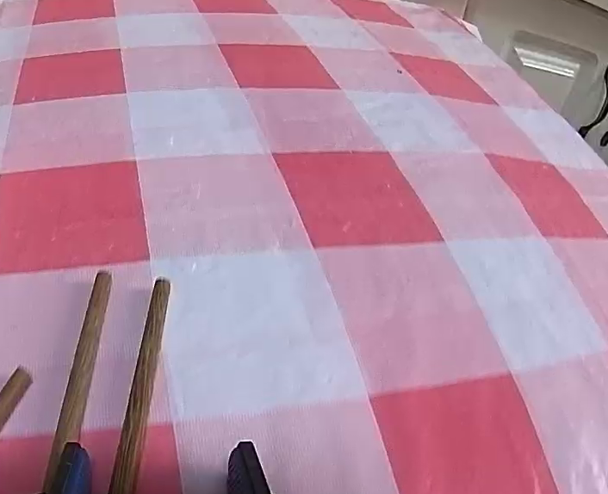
Input: Which one is closer to the lens, the surface at (556, 25) or the surface at (508, 177), in this image? Answer in a sentence.
Output: The surface at (508, 177) sits closer.
Input: Which sits in front relative to the camera, the surface at (525, 114) or the surface at (82, 480)? Answer in a sentence.
Output: That's the surface at (82, 480).
Input: How far from the surface at (82, 480) is the surface at (439, 384)? Tell me briefly.
Output: About 10.9 centimetres.
Input: I'd like the distance from the camera to the surface at (439, 384). Tell me briefly.
Output: Estimated at 15.9 centimetres.
Input: Tell me whether the surface at (313, 208) is closer to the camera than the surface at (278, 288). Return a boolean.
Output: false
